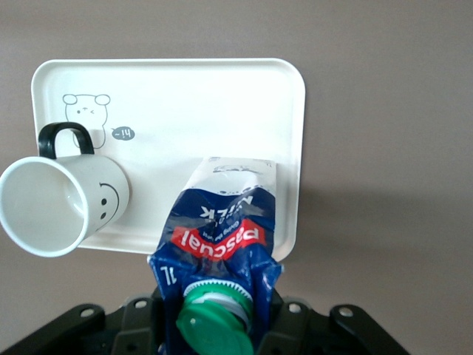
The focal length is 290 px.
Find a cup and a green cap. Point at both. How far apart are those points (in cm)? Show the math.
Cup: pixel (58, 200), depth ≈ 32.3 cm
Green cap: pixel (211, 329), depth ≈ 10.2 cm
Difference across the image ≈ 19.8 cm
Depth difference = 32.3 - 10.2 = 22.1 cm
Straight-line distance = sqrt(difference across the image^2 + depth difference^2) = sqrt(19.8^2 + 22.1^2) = 29.7 cm
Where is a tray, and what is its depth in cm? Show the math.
Location: (155, 115)
Opposite edges: (162, 228), (169, 60)
Apparent size = sqrt((169 - 162)^2 + (228 - 60)^2) = 168 px
True size ≈ 19.2 cm
Distance = focal length * true size / apparent size = 290 * 19.2 / 168 = 33.1 cm
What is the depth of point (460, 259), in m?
0.305
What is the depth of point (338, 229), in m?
0.316
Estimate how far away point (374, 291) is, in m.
0.323
